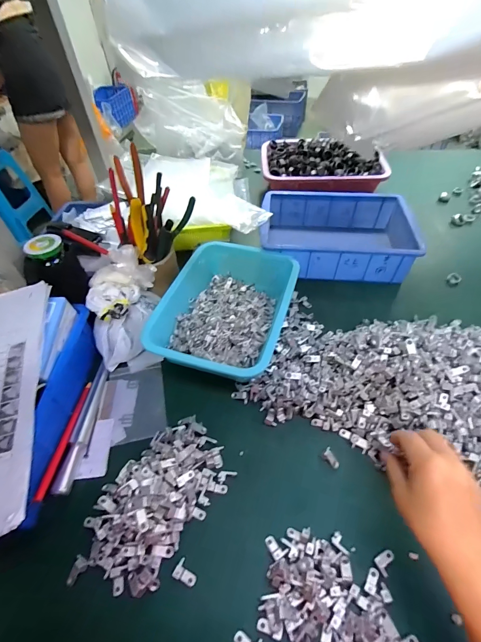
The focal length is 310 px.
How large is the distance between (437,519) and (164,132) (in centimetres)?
93.7

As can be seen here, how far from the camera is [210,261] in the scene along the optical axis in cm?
60.1

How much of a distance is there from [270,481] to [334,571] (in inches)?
4.21

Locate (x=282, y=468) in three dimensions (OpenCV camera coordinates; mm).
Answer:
(53, 188, 397)

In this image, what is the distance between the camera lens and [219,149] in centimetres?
79.4

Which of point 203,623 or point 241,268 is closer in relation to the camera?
point 203,623

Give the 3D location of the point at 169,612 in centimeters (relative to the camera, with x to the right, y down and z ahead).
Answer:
(-7.2, 29.5, 31.5)

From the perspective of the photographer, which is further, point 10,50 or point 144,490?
point 10,50

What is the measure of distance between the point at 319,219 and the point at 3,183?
7.150 feet

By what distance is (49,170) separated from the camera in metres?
1.558

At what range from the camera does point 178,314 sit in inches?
20.59

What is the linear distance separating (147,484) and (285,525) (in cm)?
16.4

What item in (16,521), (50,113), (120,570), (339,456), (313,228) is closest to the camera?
(16,521)

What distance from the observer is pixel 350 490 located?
0.377m

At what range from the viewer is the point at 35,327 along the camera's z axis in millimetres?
401

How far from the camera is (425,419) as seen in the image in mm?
384

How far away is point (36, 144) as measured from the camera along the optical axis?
1433mm

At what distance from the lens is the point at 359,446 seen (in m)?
0.407

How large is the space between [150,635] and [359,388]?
0.363m

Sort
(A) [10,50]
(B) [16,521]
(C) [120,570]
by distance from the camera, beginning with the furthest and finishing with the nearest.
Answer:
(A) [10,50] > (C) [120,570] > (B) [16,521]

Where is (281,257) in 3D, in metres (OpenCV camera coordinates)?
(0.077, -0.119, 0.580)

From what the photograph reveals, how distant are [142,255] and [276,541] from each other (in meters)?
0.441

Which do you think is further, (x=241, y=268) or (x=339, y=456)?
(x=241, y=268)
